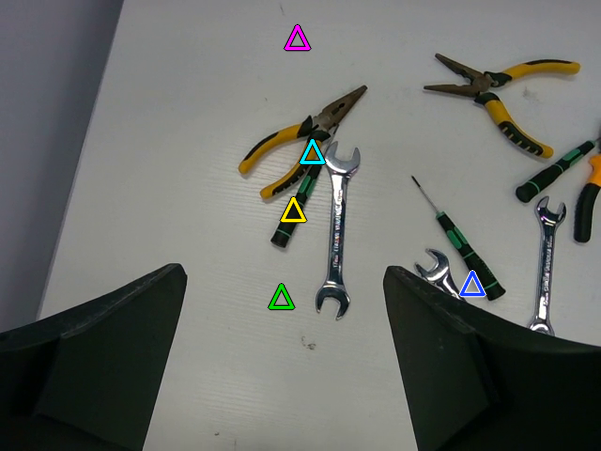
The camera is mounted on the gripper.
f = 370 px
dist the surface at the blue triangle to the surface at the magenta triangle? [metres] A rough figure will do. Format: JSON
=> {"value_m": 0.33}
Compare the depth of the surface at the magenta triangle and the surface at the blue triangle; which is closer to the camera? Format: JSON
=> {"value": "surface at the blue triangle"}
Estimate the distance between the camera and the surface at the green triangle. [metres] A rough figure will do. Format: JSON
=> {"value_m": 0.37}
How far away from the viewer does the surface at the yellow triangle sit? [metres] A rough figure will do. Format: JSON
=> {"value_m": 0.37}
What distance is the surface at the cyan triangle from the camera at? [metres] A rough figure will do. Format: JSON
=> {"value_m": 0.38}
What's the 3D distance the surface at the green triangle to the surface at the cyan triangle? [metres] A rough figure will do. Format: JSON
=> {"value_m": 0.15}
